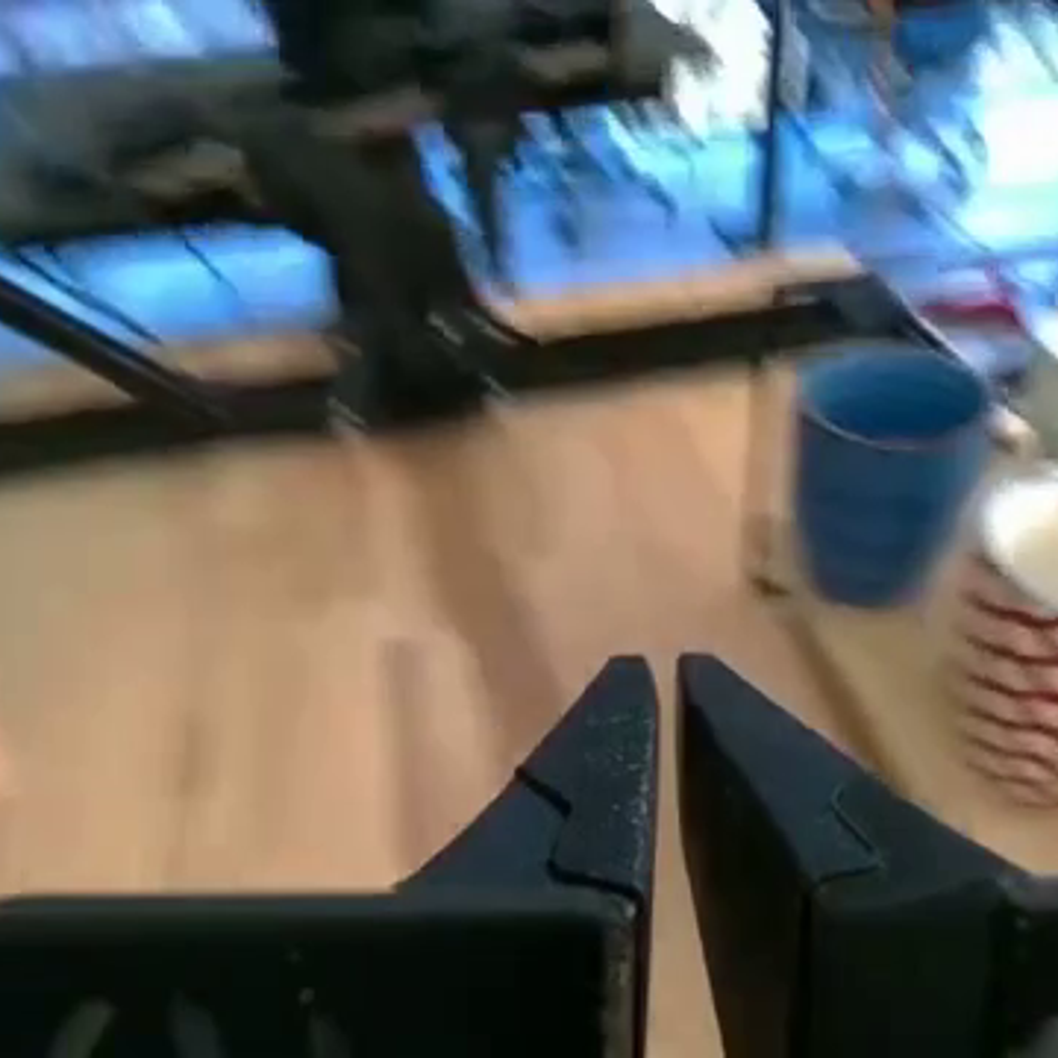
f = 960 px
Which side should I shove the blue mug at (897, 401) from, right or left, so it slides out of the frame across the closer side edge?
left
If the left and right halves of the photo were swapped, would the blue mug at (897, 401) end up in the left half?
yes
